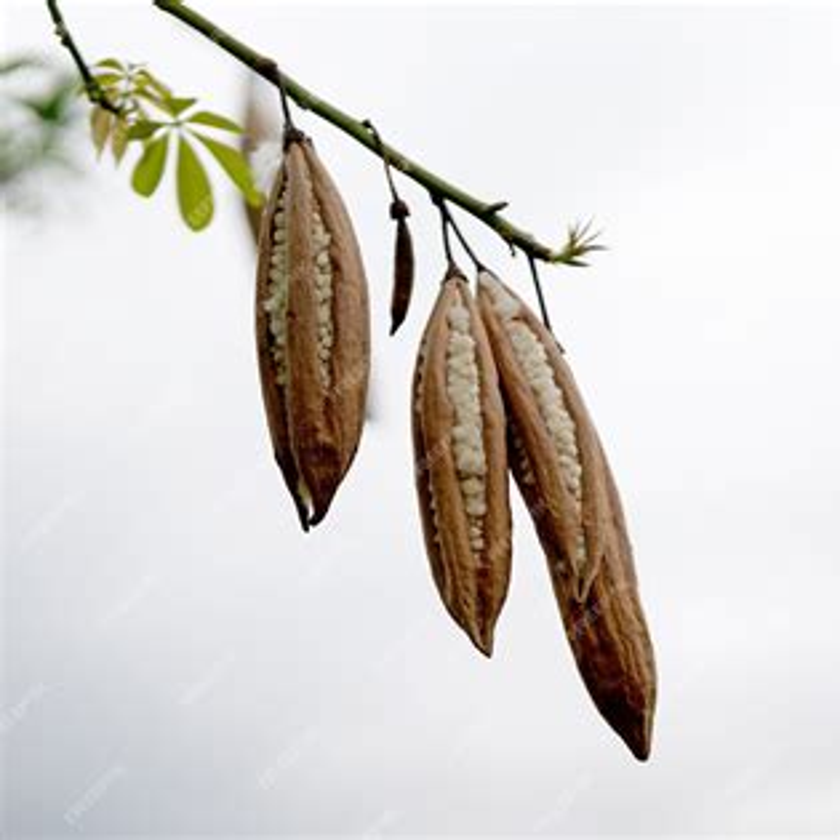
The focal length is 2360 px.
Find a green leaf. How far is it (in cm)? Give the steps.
Position in the image: (193, 188)
Edges: (182, 137), (201, 228)
Size in the image = sqrt((201 - 182)**2 + (228 - 137)**2) = 93 px
True size ~ 4.7 cm
Depth = focal length * true size / size in the image = 2360 * 4.7 / 93 = 119.3 cm
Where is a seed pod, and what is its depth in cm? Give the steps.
Position in the image: (574, 518)
Edges: (489, 273), (644, 758)
Size in the image = sqrt((644 - 489)**2 + (758 - 273)**2) = 509 px
True size ~ 17.1 cm
Depth = focal length * true size / size in the image = 2360 * 17.1 / 509 = 79.3 cm
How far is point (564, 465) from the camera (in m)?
0.795
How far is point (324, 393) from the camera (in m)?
0.786
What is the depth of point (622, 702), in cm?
78.9
